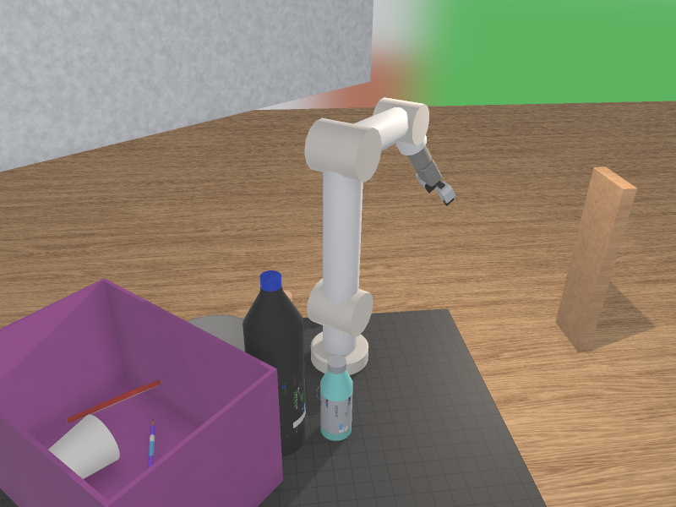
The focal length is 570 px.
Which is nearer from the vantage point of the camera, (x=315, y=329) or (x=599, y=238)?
(x=315, y=329)

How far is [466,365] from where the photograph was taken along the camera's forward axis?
1.10 meters

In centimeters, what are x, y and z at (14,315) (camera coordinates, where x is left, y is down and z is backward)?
(137.6, 26.4, -242.4)

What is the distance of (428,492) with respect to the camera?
33.48 inches

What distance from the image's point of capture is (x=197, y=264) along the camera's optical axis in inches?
110.81

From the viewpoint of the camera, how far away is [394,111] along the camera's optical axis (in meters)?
1.11

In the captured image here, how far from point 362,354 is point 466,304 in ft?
5.10

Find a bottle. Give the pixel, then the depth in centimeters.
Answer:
(282, 351), 80.3 centimeters

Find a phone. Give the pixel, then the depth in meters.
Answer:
(114, 400), 0.858 meters

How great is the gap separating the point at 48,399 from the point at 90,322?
0.450 feet

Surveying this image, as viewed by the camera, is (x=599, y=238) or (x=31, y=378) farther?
(x=599, y=238)

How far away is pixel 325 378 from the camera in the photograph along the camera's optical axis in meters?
0.89

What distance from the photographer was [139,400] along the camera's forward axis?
100.4 cm

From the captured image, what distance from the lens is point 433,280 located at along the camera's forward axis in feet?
8.89

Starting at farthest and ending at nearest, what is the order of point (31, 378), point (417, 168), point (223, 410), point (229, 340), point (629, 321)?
point (629, 321) → point (417, 168) → point (229, 340) → point (31, 378) → point (223, 410)

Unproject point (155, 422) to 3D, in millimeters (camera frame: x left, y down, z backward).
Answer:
(309, 285, -961)

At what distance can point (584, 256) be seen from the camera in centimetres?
217.2

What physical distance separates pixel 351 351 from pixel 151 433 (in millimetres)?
376

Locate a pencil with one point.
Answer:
(151,444)

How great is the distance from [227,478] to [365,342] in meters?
0.43
